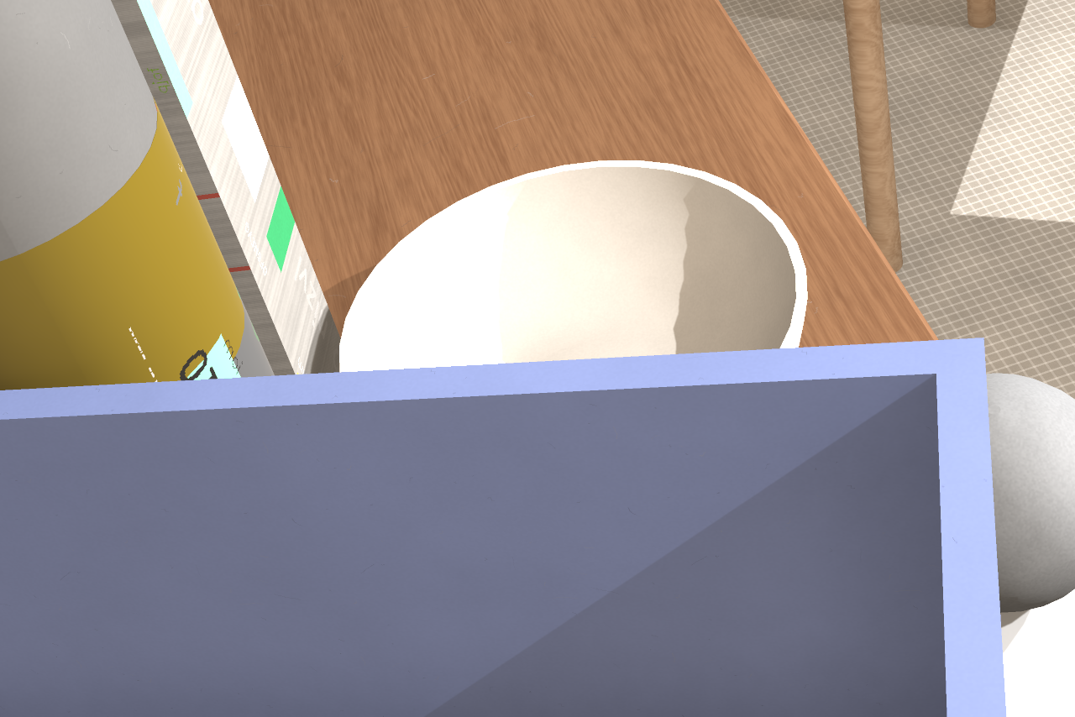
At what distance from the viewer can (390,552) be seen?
383mm

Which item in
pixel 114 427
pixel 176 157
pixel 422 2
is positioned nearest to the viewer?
pixel 114 427

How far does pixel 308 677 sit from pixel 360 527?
0.203 ft

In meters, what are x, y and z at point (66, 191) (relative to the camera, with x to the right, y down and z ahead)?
(-0.096, -0.034, 0.357)

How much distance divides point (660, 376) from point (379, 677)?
0.125m

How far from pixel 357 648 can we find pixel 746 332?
0.154m

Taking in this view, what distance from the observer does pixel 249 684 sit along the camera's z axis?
1.402 ft

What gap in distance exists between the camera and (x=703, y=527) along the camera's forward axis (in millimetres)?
362

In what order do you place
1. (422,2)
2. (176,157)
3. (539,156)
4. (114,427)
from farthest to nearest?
(422,2) > (539,156) > (176,157) > (114,427)

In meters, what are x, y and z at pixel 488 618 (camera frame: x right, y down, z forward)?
(-0.011, 0.059, 0.395)

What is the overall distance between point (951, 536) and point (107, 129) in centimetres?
18.9

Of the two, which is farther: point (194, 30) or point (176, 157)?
point (194, 30)

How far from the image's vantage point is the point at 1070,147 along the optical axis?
1614mm

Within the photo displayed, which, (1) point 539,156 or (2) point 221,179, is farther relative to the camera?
(1) point 539,156

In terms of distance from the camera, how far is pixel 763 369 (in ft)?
1.090

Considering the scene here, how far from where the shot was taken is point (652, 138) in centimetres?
59.9

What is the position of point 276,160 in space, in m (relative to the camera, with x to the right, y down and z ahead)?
(-0.095, -0.072, 0.637)

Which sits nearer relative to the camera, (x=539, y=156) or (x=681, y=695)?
(x=681, y=695)

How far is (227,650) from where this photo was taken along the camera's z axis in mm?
418

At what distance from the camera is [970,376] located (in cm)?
32.0

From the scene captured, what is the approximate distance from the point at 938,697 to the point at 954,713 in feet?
0.416

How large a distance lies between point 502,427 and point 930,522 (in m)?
0.088

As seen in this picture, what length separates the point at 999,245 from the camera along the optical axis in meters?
1.539
